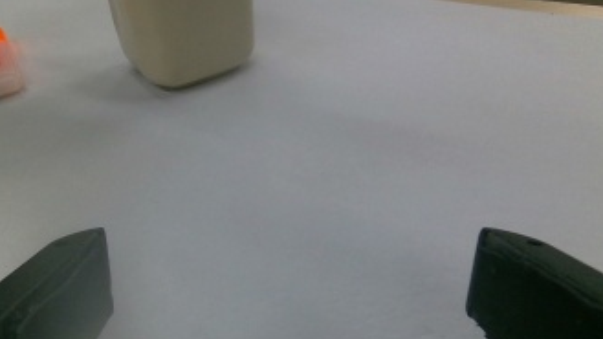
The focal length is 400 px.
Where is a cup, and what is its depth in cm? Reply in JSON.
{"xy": [182, 41], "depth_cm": 24.0}
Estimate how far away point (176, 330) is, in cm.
14.1
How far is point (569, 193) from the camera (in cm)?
17.4
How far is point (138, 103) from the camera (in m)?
0.257
